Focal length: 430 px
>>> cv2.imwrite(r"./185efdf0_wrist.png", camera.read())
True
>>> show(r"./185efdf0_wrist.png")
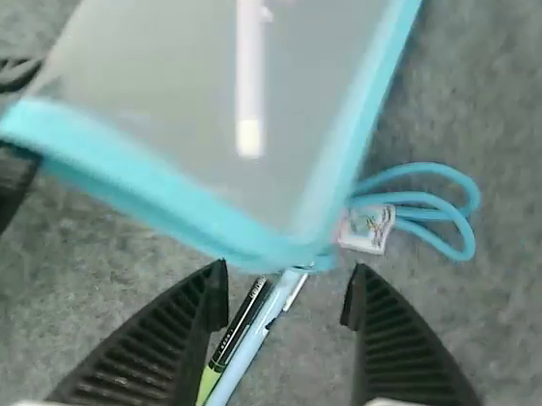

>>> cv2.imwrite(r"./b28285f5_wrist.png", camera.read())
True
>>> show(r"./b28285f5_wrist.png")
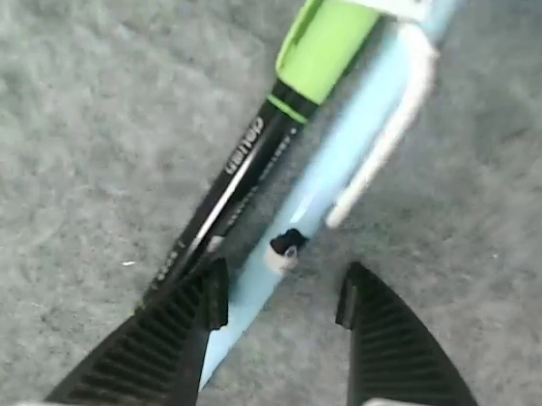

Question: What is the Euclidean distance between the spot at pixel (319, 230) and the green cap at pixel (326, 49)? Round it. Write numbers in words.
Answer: Five centimetres

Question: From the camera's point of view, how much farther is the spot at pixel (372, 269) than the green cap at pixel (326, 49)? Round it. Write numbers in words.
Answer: Three centimetres

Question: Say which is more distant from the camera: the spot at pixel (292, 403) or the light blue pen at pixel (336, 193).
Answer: The spot at pixel (292, 403)

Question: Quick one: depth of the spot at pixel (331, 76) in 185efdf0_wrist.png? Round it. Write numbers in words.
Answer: Twenty-three centimetres

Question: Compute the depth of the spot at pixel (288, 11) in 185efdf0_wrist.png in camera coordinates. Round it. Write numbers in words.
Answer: Twenty-two centimetres

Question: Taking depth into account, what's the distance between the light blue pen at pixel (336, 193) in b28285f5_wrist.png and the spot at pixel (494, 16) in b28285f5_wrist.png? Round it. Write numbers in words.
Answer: Six centimetres

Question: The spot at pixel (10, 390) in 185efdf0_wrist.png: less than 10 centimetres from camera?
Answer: No

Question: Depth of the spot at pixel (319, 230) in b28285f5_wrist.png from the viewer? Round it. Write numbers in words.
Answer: Twelve centimetres

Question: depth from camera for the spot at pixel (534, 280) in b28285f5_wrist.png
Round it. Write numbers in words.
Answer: Thirteen centimetres

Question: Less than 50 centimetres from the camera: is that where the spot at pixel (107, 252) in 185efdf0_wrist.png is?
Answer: Yes

